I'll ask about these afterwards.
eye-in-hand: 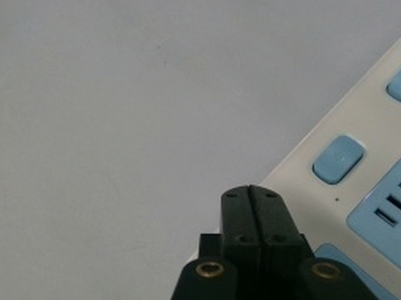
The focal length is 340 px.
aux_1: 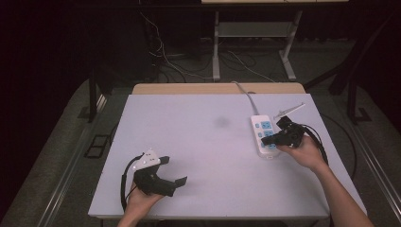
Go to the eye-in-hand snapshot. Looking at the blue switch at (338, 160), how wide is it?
1.2 centimeters
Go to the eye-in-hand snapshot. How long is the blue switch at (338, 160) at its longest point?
1.9 centimeters
